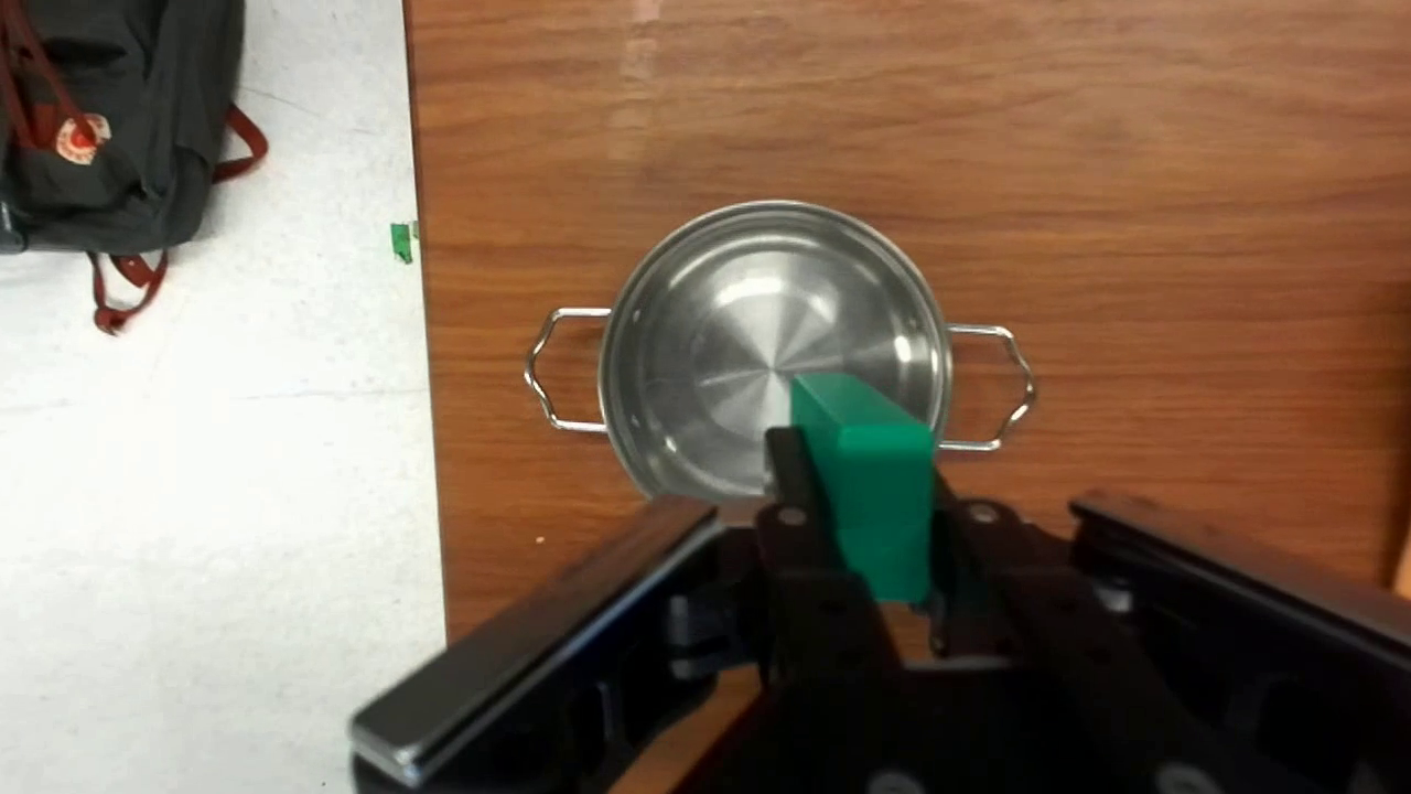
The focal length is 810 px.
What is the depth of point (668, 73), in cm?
24.2
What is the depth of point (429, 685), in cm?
9.0
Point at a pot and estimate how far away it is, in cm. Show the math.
Position in the image: (776, 293)
Edge pixels: (532, 389), (941, 313)
Size in pixels = √((941 - 532)² + (389 - 313)²) = 416 px
Physical size ≈ 12.5 cm
Distance from the camera = focal length × physical size / size in pixels = 810 × 12.5 / 416 = 24.3 cm
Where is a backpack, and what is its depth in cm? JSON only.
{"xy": [119, 67], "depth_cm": 89.7}
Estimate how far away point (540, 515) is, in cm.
25.9
